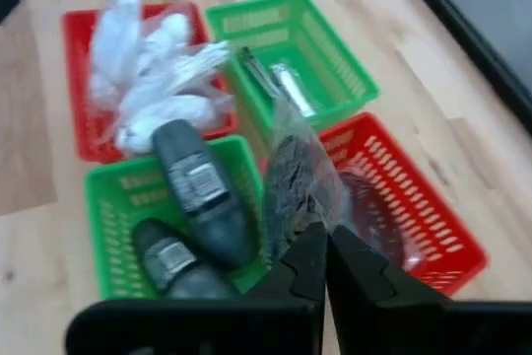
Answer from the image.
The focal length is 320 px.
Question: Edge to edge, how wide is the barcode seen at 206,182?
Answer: 19 mm

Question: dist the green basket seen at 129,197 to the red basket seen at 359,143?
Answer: 199 mm

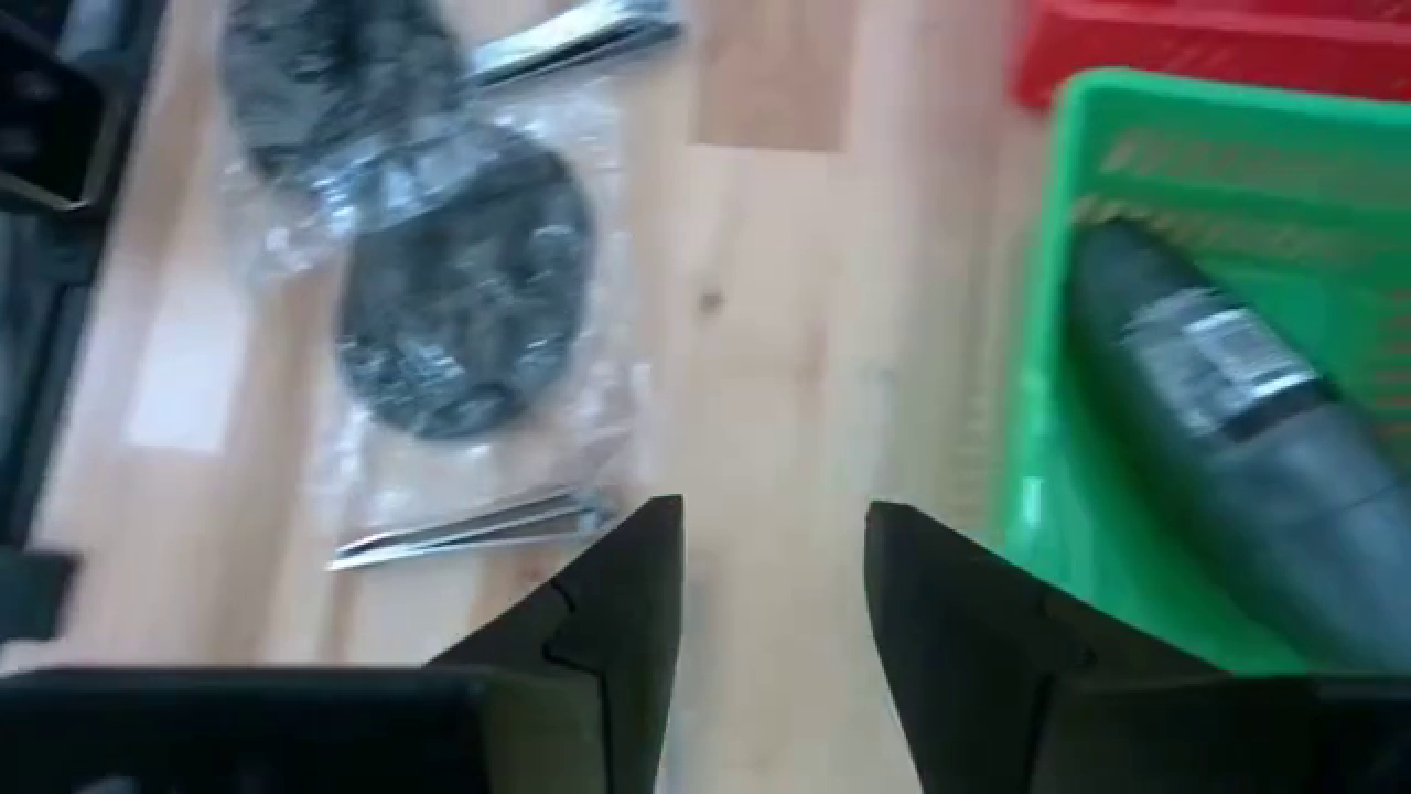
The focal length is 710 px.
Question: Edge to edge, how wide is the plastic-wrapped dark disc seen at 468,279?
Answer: 89 mm

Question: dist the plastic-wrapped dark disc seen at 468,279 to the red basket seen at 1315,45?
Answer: 211 mm

